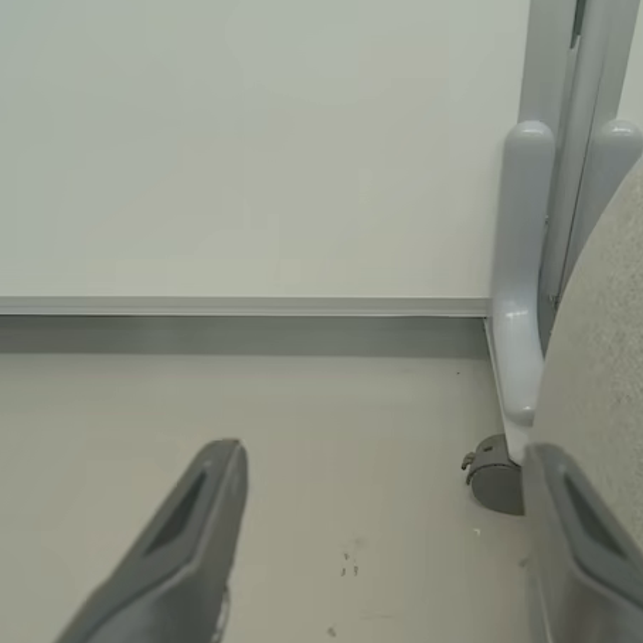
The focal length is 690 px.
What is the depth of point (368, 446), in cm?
59.5
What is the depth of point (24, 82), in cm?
53.8
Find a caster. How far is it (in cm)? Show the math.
Pixel: (493, 472)
Edge pixels: (480, 443), (511, 515)
Apparent size = √((511 - 480)² + (515 - 443)²) = 78 px
Actual size ≈ 5.9 cm
Depth = focal length × actual size / apparent size = 690 × 5.9 / 78 = 52.2 cm
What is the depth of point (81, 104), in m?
0.546
